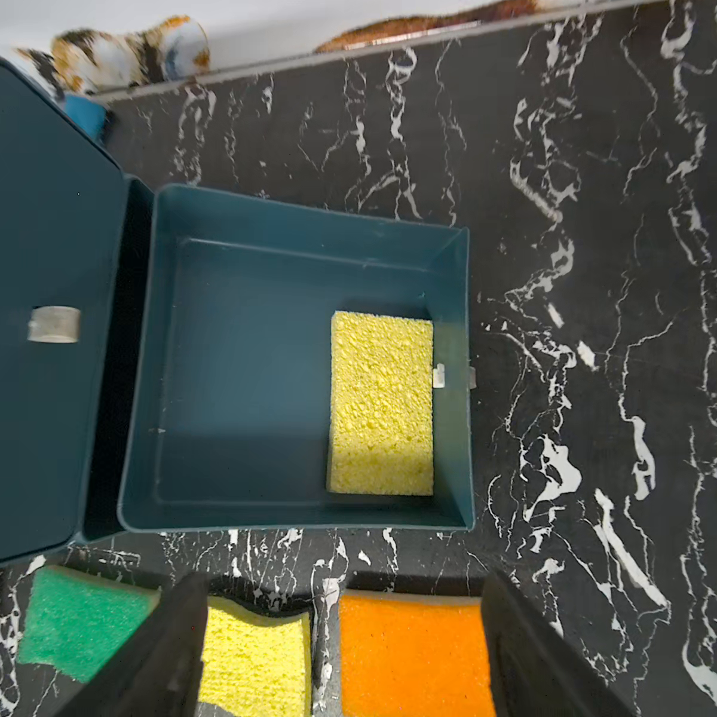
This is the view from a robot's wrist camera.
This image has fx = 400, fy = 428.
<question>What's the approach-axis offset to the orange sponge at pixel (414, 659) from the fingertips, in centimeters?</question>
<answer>9.8 cm</answer>
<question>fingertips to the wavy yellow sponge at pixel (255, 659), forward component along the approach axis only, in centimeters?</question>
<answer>11.0 cm</answer>
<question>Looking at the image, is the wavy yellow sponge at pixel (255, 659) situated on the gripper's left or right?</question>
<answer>left</answer>
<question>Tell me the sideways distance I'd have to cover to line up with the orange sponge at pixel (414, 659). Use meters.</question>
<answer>0.045 m right</answer>
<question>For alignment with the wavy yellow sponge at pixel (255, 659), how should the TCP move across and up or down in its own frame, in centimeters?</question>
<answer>6.8 cm left, 22.4 cm down</answer>
